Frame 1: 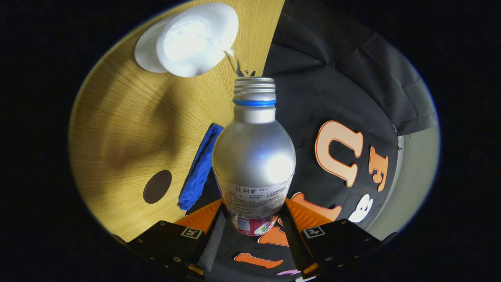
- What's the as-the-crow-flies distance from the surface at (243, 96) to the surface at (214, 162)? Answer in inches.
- Approx. 2.1 in
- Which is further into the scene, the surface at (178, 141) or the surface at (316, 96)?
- The surface at (316, 96)
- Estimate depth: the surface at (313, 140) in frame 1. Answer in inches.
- Approx. 19.6 in
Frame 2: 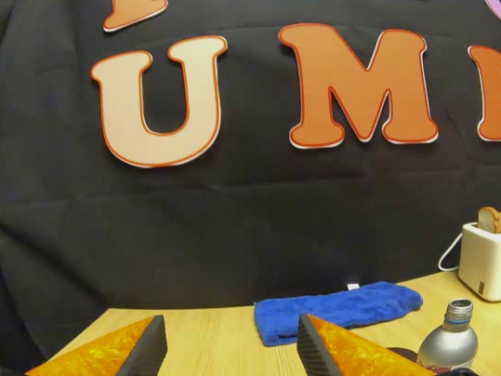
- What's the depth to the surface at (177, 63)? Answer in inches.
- Approx. 23.8 in
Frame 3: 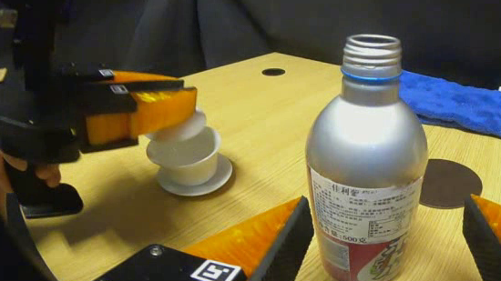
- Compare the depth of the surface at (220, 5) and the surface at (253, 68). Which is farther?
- The surface at (220, 5)
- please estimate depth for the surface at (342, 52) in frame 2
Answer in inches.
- Approx. 23.1 in
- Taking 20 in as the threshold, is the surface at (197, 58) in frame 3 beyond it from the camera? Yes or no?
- Yes
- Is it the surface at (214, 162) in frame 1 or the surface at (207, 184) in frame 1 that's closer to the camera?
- The surface at (214, 162) in frame 1
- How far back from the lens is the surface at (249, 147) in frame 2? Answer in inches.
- Approx. 24.5 in
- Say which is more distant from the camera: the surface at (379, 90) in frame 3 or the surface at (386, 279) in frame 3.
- The surface at (386, 279) in frame 3
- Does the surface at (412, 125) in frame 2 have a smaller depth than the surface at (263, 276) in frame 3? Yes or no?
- No
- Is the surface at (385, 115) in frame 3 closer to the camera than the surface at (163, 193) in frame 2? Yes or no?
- Yes
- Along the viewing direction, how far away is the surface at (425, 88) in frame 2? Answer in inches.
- Approx. 22.8 in
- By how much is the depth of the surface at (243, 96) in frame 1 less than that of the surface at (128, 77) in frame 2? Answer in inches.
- 20.8 in
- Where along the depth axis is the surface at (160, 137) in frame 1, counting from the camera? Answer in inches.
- Approx. 6.1 in
